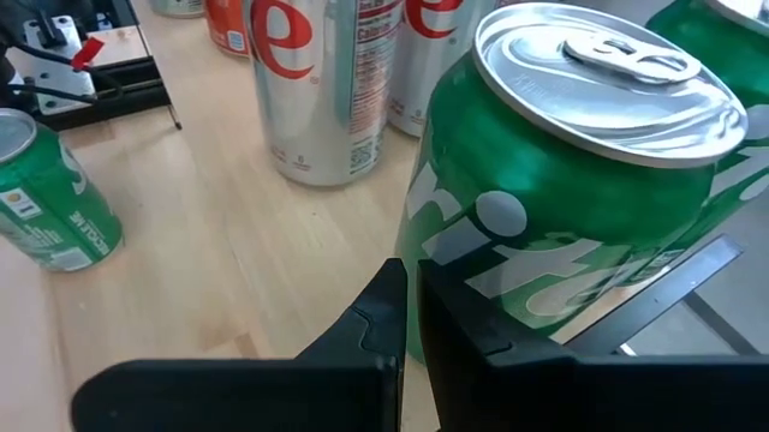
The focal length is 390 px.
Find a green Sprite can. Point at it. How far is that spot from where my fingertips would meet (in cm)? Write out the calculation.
Where the fingertips would meet: at (420, 277), depth ~ 10.9 cm
Green Sprite can: at (583, 126), depth ~ 7.1 cm
Forward = object depth - fingertip depth = 7.1 - 10.9 = -3.8 cm
Right of the fingertips ~ 2.6 cm
Down from the fingertips ~ -3.4 cm
Distance = sqrt(forward**2 + right**2 + down**2) = sqrt((-3.8)**2 + 2.6**2 + (-3.4)**2) = 5.7 cm
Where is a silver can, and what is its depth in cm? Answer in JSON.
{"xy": [321, 41], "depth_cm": 14.4}
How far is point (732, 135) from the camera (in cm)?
7.4
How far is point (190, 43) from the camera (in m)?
0.28
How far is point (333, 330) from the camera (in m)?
0.07
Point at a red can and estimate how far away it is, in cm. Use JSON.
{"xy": [233, 47], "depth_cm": 26.4}
